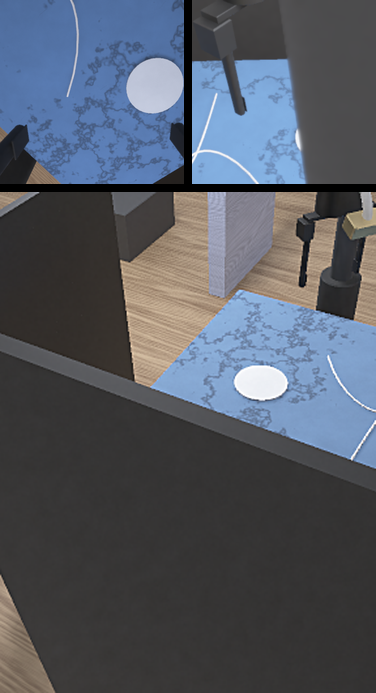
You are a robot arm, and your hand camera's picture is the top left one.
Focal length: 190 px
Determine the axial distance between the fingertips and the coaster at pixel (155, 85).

205 mm from the fingertips.

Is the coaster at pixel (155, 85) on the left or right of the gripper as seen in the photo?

For the coaster at pixel (155, 85), it's right.

